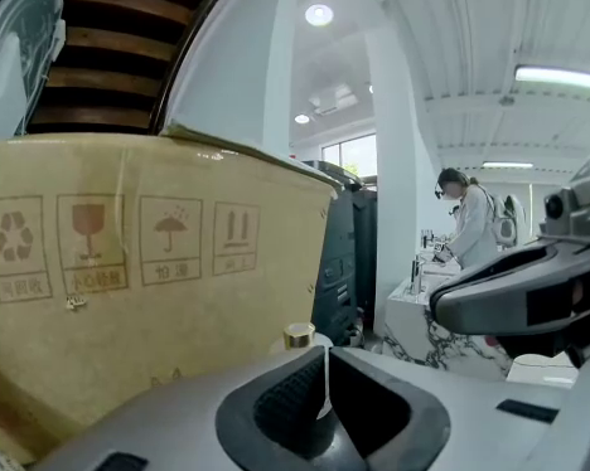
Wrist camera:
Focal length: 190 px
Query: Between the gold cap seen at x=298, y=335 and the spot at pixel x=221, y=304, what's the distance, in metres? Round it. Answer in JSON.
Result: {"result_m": 0.08}
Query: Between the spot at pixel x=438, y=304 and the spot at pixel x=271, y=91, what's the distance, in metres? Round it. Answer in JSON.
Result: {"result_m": 0.63}
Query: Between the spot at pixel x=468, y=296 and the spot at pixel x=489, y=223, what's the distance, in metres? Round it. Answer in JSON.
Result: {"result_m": 1.54}
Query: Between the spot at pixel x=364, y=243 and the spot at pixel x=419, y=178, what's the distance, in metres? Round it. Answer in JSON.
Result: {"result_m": 0.59}
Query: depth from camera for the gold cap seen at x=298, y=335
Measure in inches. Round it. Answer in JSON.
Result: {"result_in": 6}
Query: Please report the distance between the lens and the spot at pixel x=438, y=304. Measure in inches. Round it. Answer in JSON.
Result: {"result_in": 3}
